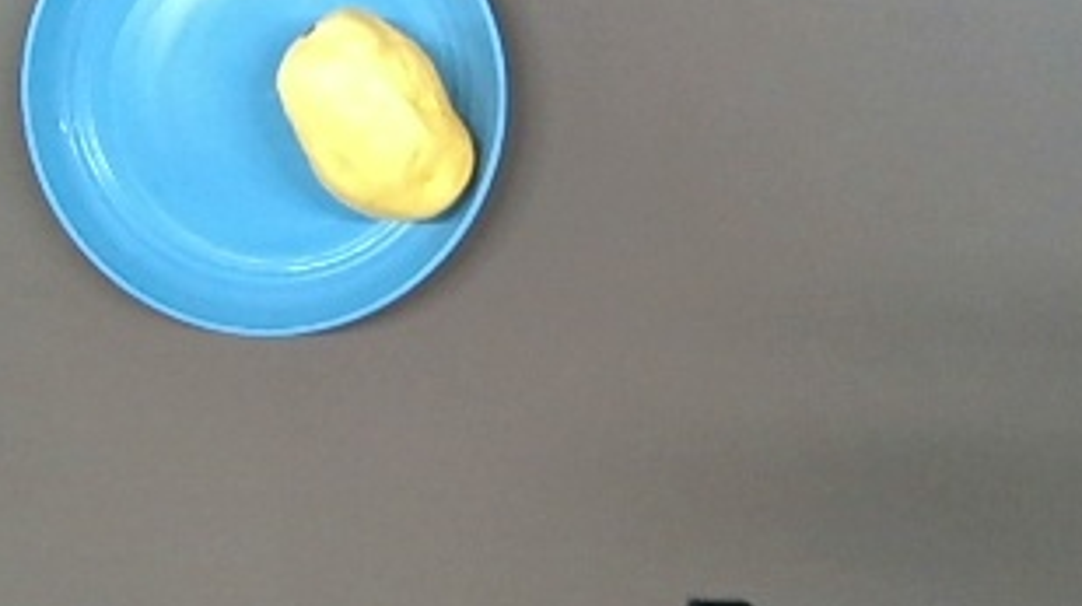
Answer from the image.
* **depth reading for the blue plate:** 57.2 cm
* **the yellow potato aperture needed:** 6.0 cm
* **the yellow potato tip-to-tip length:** 8.8 cm
